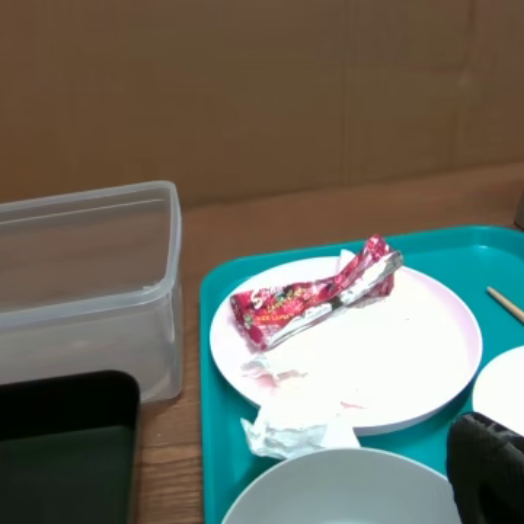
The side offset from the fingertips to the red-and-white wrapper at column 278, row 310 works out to 4 cm to the right.
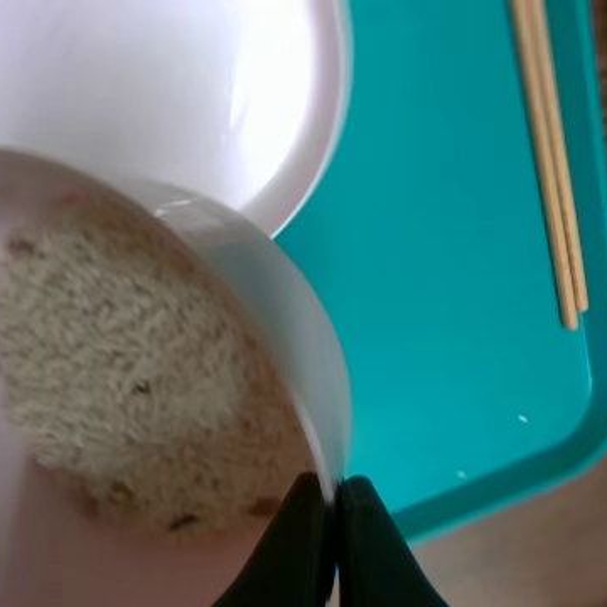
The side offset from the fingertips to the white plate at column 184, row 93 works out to 6 cm to the left.
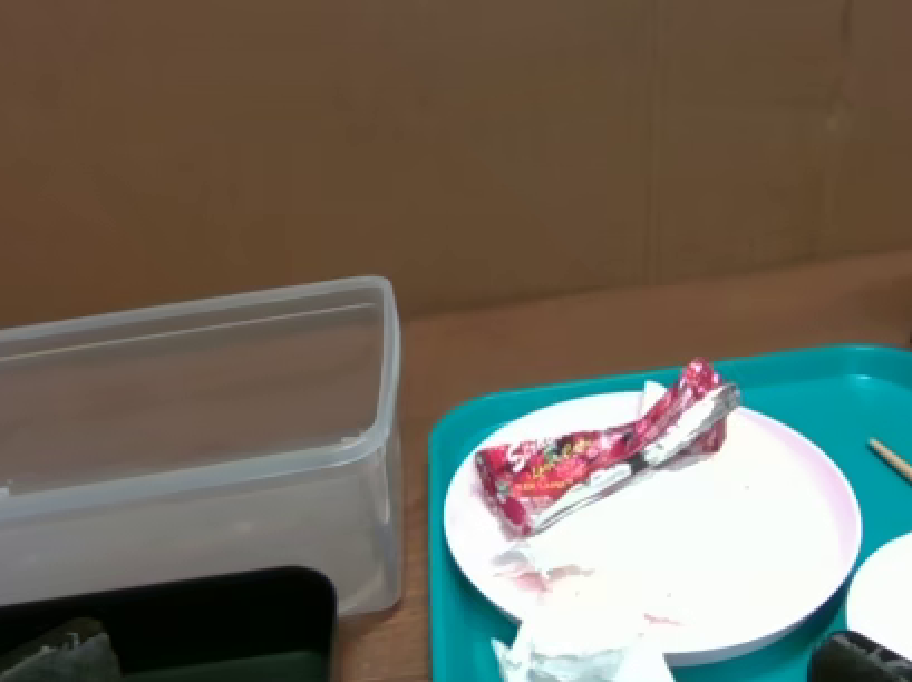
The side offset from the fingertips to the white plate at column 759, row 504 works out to 14 cm to the right.
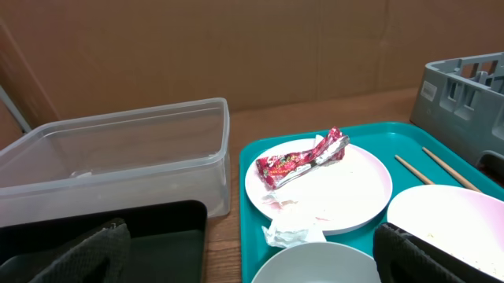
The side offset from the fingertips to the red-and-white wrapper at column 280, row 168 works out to 4 cm to the right.
